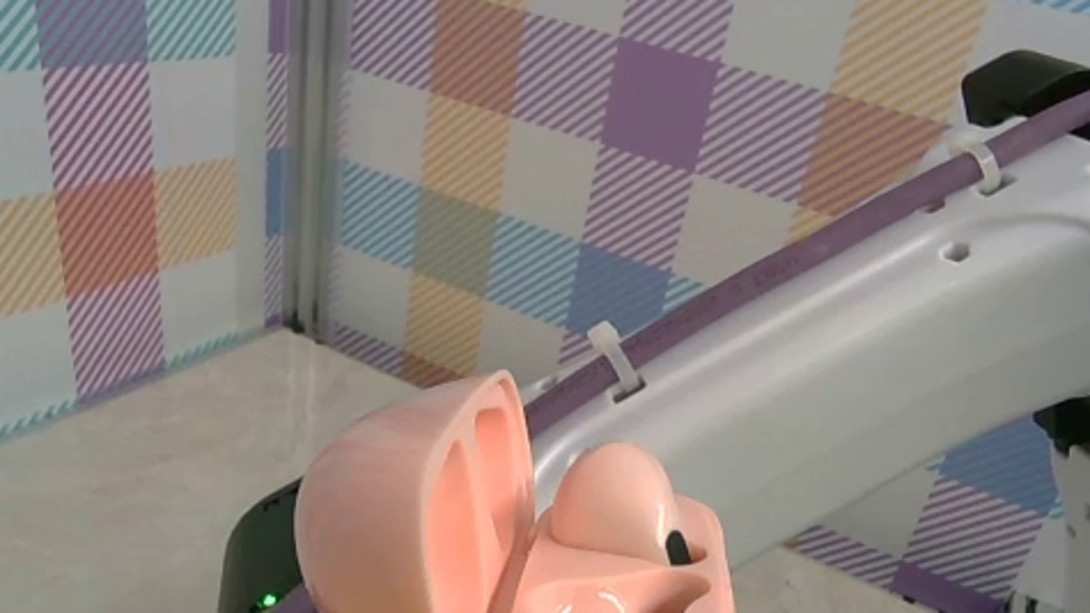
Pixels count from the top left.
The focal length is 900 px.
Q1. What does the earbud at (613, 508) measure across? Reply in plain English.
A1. 1.2 cm wide.

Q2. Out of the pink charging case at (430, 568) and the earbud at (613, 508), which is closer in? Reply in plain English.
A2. The nearer one is the pink charging case.

